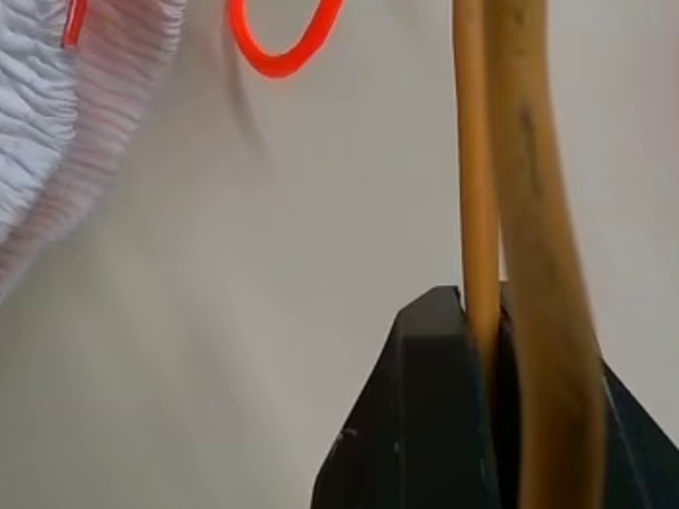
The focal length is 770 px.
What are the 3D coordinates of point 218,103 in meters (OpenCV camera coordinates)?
(-0.032, -0.040, 0.207)

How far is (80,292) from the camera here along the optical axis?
6.73 inches

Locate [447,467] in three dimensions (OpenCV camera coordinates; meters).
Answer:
(0.009, 0.017, 0.062)

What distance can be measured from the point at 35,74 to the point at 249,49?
9.2cm

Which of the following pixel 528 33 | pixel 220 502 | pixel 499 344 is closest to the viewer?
pixel 528 33

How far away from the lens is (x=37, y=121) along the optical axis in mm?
131

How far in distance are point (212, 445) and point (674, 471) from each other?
137 mm

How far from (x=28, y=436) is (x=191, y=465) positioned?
0.038 metres

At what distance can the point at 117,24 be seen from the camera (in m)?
0.139

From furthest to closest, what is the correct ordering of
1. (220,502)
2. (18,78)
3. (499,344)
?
(220,502) > (18,78) > (499,344)

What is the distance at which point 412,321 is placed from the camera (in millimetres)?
77

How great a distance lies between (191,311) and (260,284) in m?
0.022

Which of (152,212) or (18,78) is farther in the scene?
(152,212)

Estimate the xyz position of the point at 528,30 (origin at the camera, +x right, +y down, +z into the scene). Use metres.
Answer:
(0.014, -0.016, 0.054)

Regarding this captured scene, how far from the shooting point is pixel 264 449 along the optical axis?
193 millimetres

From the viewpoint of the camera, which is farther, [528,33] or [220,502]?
[220,502]

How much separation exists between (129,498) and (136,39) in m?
0.096

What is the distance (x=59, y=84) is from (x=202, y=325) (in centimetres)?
7.5

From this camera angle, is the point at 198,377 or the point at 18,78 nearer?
the point at 18,78

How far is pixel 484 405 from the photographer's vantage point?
0.219 ft

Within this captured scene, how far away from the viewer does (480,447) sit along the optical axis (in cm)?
6.3

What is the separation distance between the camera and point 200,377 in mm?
187

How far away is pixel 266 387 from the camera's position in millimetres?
198
